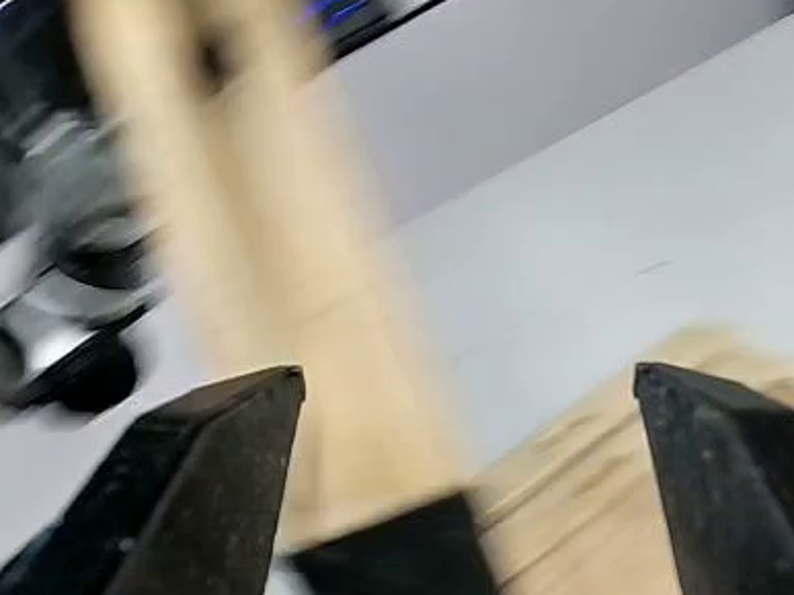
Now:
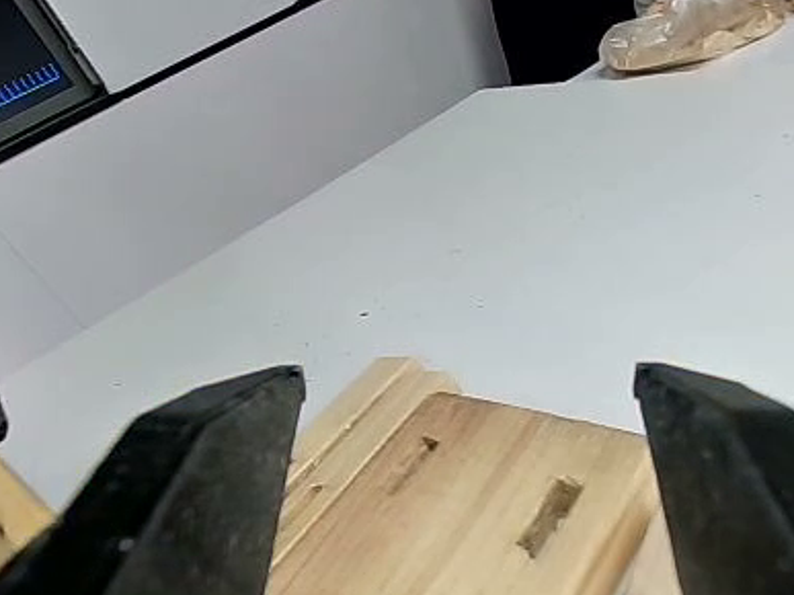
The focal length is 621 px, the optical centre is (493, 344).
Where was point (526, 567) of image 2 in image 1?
out of view
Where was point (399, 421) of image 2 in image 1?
hidden
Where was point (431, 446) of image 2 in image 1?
hidden
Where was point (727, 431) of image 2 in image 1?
on the gripper
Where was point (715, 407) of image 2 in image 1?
on the gripper
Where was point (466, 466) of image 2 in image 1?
out of view
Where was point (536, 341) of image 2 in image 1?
out of view
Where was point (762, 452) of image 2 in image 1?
on the gripper
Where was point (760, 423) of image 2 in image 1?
on the gripper
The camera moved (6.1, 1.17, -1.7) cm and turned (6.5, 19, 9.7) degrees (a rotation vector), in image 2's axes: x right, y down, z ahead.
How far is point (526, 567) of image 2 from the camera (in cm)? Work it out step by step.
Match in image 1: out of view, so can't triangulate
Depth by eye ≈ 21.7 cm
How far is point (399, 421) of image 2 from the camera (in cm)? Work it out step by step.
Match in image 1: hidden, so can't triangulate
Depth by eye ≈ 32.2 cm
